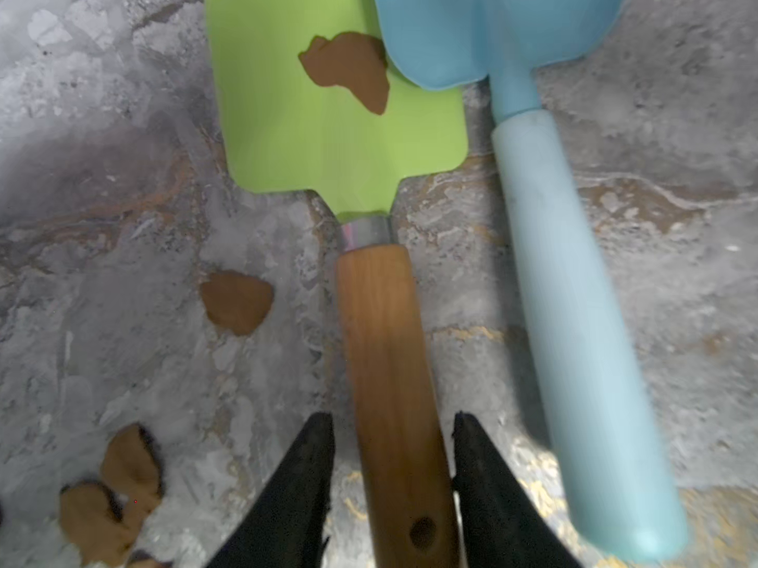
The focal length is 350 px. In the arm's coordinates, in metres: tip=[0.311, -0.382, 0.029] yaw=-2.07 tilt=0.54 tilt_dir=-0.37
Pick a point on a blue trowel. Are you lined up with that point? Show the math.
Blue trowel: pixel (563, 295)
Where the gripper would land: (396, 436)
Offset right in the picture: about 0.043 m
Offset up in the picture: about 0.036 m
Picture right, in the arm's axes = (cos(yaw), sin(yaw)) = (cos(-2.07), sin(-2.07)) = (-0.479, -0.878)
Picture up, in the arm's axes = (-sin(yaw), cos(yaw)) = (0.878, -0.479)
Move = offset right * picture right + offset up * picture up = 0.043 * (-0.479, -0.878) + 0.036 * (0.878, -0.479) = (0.011, -0.055) m
New position = tip + move = (0.311, -0.382) + (0.011, -0.055) = (0.322, -0.437) m
Length of the move = sqrt(0.011^2 + (-0.055)^2) = 0.056 m
Lined up (within 0.02 m)? 0.056 >= 0.02, so no
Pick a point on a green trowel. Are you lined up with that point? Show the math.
Green trowel: pixel (303, 148)
Where the gripper would land: (396, 436)
Offset right in the picture: about -0.028 m
Offset up in the picture: about 0.077 m
Picture right, in the arm's axes = (cos(yaw), sin(yaw)) = (cos(-2.07), sin(-2.07)) = (-0.479, -0.878)
Picture up, in the arm's axes = (-sin(yaw), cos(yaw)) = (0.878, -0.479)
Move = offset right * picture right + offset up * picture up = -0.028 * (-0.479, -0.878) + 0.077 * (0.878, -0.479) = (0.081, -0.012) m
New position = tip + move = (0.311, -0.382) + (0.081, -0.012) = (0.392, -0.394) m
Length of the move = sqrt(0.081^2 + (-0.012)^2) = 0.082 m
Lined up (within 0.02 m)? 0.082 >= 0.02, so no
